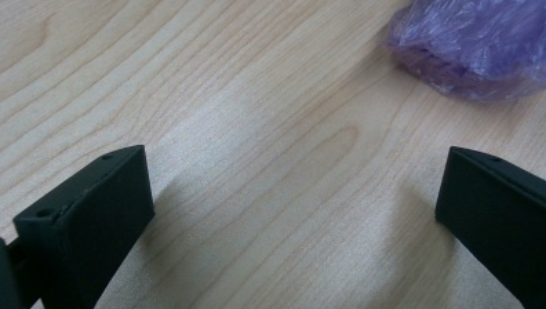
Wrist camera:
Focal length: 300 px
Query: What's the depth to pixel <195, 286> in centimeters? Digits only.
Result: 8.8
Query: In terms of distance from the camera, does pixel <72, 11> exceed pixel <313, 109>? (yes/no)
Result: yes
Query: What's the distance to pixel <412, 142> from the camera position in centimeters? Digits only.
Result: 10.9
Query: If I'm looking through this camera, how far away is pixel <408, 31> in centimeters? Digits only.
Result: 10.9
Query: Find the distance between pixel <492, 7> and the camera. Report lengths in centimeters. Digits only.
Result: 10.5
